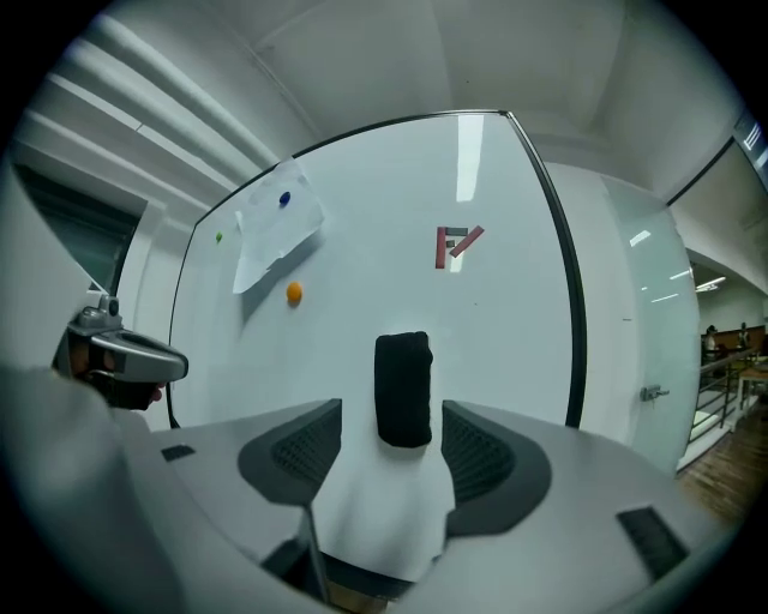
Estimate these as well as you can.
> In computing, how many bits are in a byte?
Eight bits
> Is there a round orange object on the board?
Yes, there is a round orange object on the board.
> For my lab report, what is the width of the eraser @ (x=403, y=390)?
About 54 millimetres.
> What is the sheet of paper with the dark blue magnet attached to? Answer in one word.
Whiteboard
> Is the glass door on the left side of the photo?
No, on the right.
